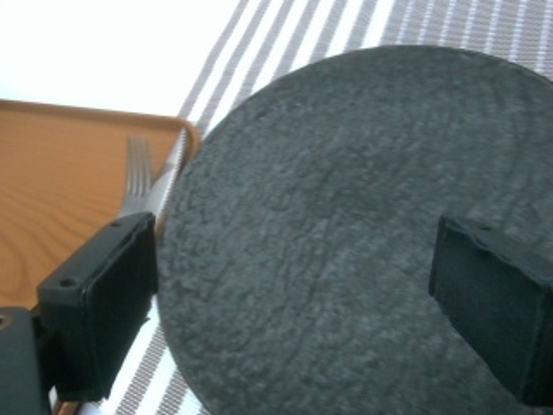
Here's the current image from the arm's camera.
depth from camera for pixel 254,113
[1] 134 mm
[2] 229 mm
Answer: 2
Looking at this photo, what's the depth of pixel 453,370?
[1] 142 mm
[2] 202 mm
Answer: 1
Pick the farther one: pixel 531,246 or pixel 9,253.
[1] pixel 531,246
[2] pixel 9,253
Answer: 2
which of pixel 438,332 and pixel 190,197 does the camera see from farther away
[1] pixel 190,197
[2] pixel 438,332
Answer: 1
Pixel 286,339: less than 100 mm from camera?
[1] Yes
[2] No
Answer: 2
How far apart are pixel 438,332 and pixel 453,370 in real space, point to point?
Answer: 15 mm
